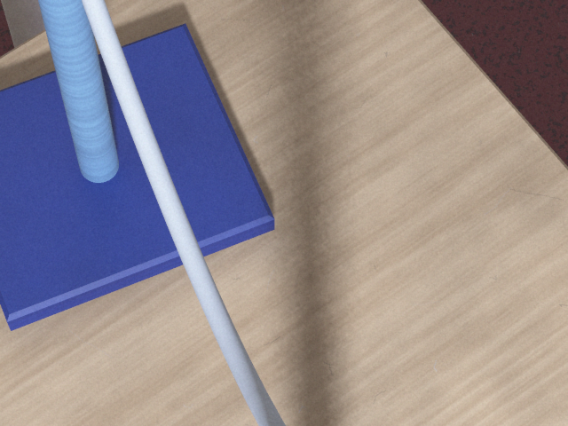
Calculate the distance from the spot at 56,98 to the spot at 25,182. Use centimeters. A rough figure will do. Answer in a sentence.
They're about 4 cm apart.

Where along the depth axis is the spot at 124,264, counting from the camera (centimeters)? A rough figure will do. Answer in a sentence.
It's about 70 cm away.

What's the distance from my viewpoint to the spot at 56,98 (centimeters)? A rough figure will do. Tell me briefly.
Looks like 73 cm.

Could you estimate how far the spot at 164,366 is from the camera (centimeters)? A rough figure will do. Answer in a sentence.
That's 69 cm.

What distance separates the spot at 415,198 from the camera (centimeters)? A rough figure will do. Tell me briefly.
Estimated at 73 cm.

Range to the spot at 25,182 (centimeters)? A rough figure will do. Answer in a sentence.
It's about 71 cm away.

